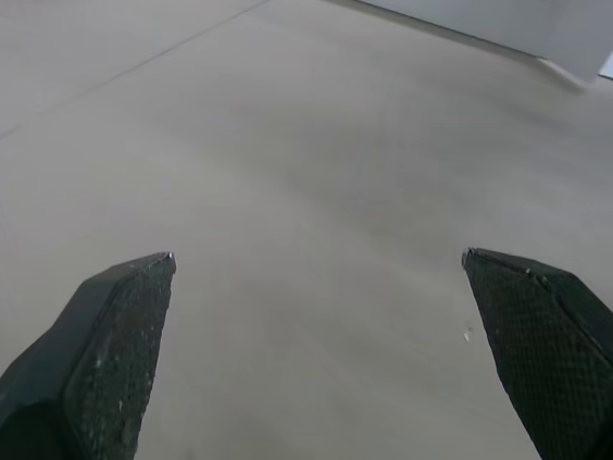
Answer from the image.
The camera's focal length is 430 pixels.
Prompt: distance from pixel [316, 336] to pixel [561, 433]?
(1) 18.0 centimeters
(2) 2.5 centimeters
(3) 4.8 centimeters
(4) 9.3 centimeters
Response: (4)

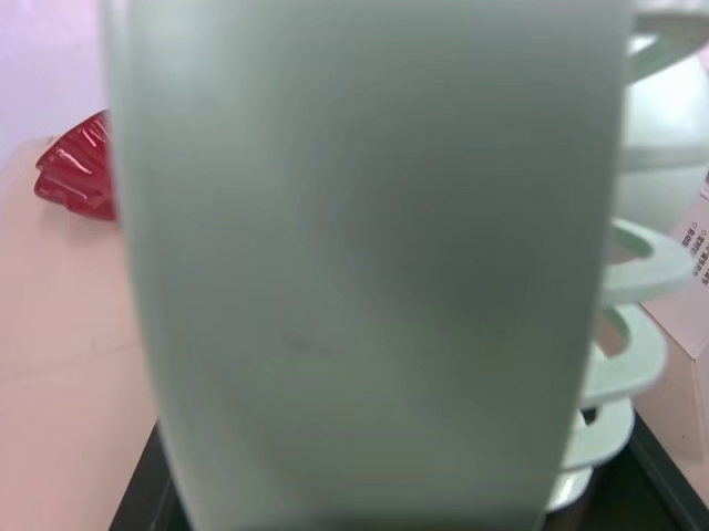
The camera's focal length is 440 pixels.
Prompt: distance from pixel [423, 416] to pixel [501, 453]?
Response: 1.3 centimeters

